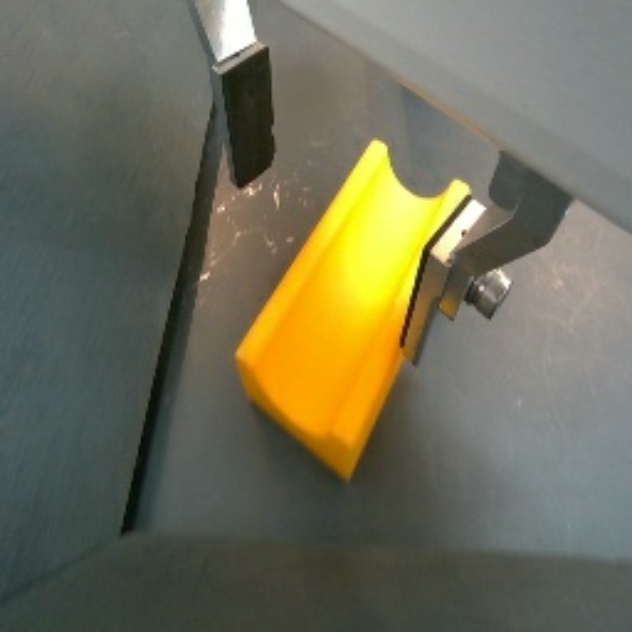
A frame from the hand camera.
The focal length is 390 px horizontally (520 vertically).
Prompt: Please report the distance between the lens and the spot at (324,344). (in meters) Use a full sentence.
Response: The spot at (324,344) appears at a camera distance of 0.145m.

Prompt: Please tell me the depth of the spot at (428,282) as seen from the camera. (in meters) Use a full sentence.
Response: The spot at (428,282) sits 0.116m from the camera.

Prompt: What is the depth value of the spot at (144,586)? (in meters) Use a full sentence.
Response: The range from the camera to the spot at (144,586) is 0.108m.

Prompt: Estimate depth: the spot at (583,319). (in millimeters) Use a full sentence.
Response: Looking through the camera, the spot at (583,319) is about 164mm away.

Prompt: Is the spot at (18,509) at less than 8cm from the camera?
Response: no

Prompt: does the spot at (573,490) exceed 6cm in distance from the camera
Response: yes

